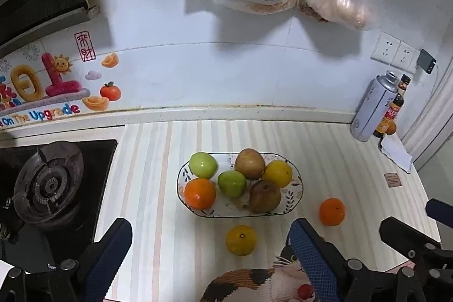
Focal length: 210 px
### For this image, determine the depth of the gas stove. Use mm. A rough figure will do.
443

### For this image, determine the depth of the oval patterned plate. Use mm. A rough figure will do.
436

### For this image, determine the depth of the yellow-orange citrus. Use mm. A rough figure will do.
353

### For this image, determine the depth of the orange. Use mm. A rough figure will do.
391

